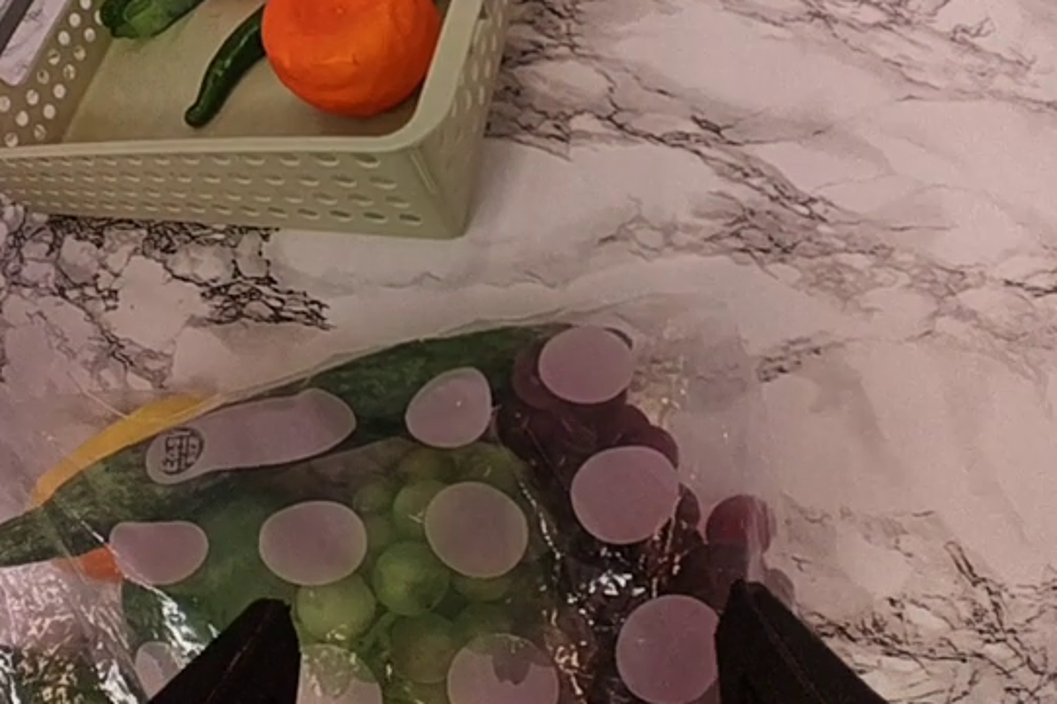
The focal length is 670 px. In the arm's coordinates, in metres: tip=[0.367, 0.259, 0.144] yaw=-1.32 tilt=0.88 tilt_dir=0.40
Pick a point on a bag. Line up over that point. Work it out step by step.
Bag: at (506, 521)
Going straight down, the gripper lands at: (548, 607)
Gap right in the image ~ -0.011 m
Gap up in the image ~ 0.021 m
Image right, in the arm's axes = (cos(yaw), sin(yaw)) = (cos(-1.32), sin(-1.32)) = (0.248, -0.969)
Image up, in the arm's axes = (-sin(yaw), cos(yaw)) = (0.969, 0.248)
Move = gap right * image right + gap up * image up = -0.011 * (0.248, -0.969) + 0.021 * (0.969, 0.248) = (0.018, 0.016) m
Target = tip + move = (0.367, 0.259) + (0.018, 0.016) = (0.385, 0.275) m
Length of the move = sqrt(0.018**2 + 0.016**2) = 0.024 m
Lined up before moving (within 0.02 m)? 0.024 >= 0.02, so no
